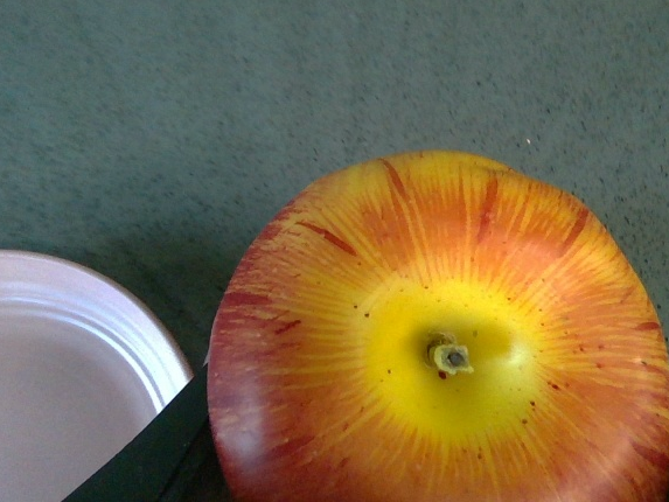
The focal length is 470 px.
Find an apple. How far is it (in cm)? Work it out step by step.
Location: (438, 332)
Edges: (214, 326), (660, 326)
Apparent span = 660 − 214 = 446 px
True span ≈ 6.2 cm
Depth = focal length × true span ÷ apparent span = 470 × 6.2 ÷ 446 = 6.5 cm
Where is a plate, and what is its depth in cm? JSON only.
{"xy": [88, 367], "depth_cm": 19.6}
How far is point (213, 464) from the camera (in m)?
0.07
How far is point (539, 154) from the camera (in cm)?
27.4
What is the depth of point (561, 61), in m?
0.31
